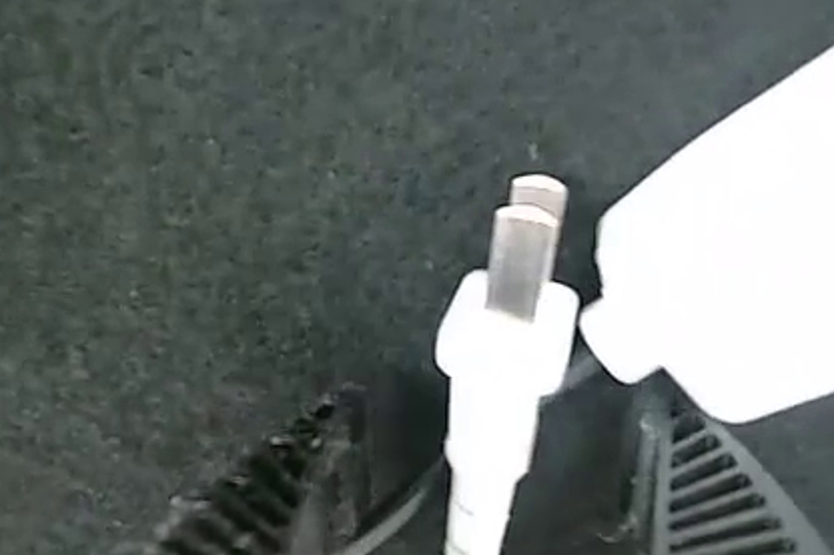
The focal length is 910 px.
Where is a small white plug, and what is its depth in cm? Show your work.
Pixel: (506, 333)
Opposite edges: (436, 350), (553, 392)
Apparent span = √((553 − 436)² + (392 − 350)²) = 124 px
Real span ≈ 1.4 cm
Distance = focal length × real span ÷ apparent span = 910 × 1.4 ÷ 124 = 10.3 cm
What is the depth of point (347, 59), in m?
0.109
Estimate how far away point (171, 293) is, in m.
0.123
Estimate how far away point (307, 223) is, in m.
0.118
